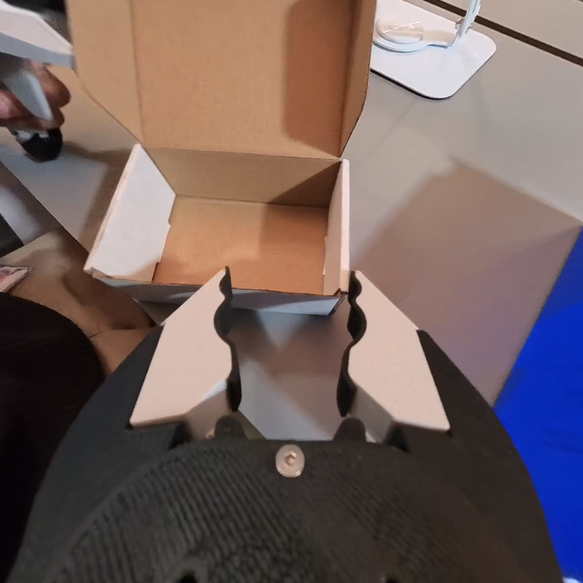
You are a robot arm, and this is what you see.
Seen from the camera, the point at x=274, y=61 lies at a depth of 0.16 meters.
The camera is separated from the point at x=550, y=68 by 0.32 meters.
In this image, the depth of the point at x=193, y=405 is roughly 0.06 meters.
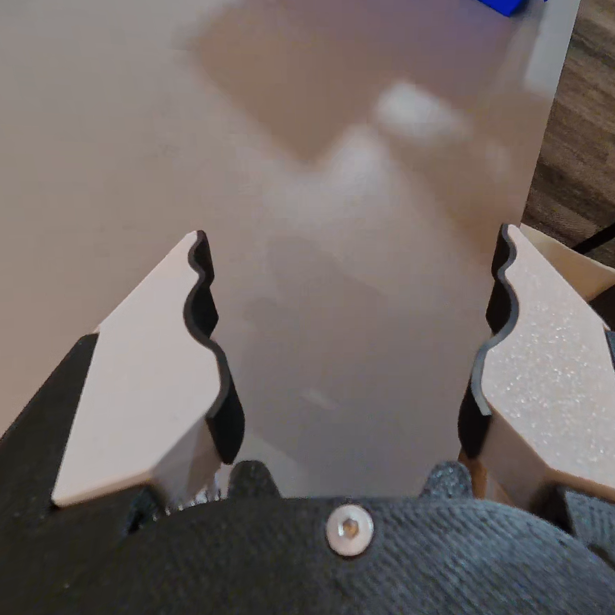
Seen from the camera, the point at x=141, y=35 lies at a depth of 0.23 meters.
The camera is separated from the point at x=365, y=262 by 0.21 meters.
In this image, the depth of the point at x=339, y=140 is roughly 0.23 meters.
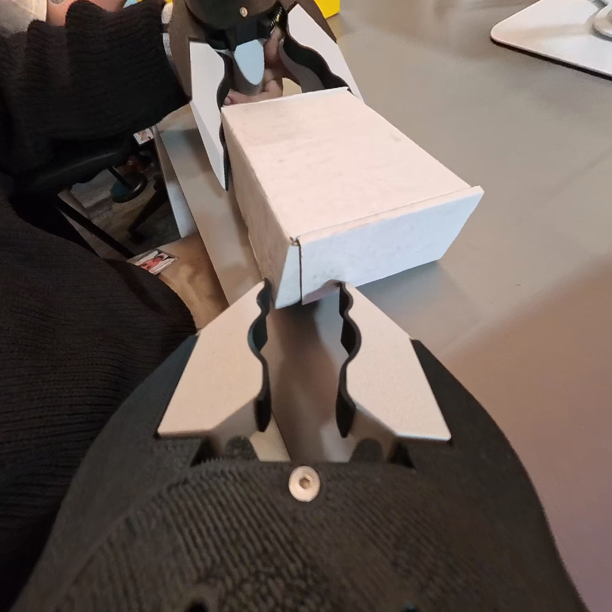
Seen from the camera, the point at x=282, y=258 lies at a depth of 0.13 meters.
The camera is separated from the point at x=40, y=0 by 0.55 meters.
In this image, the depth of the point at x=37, y=64 is roughly 0.24 meters.
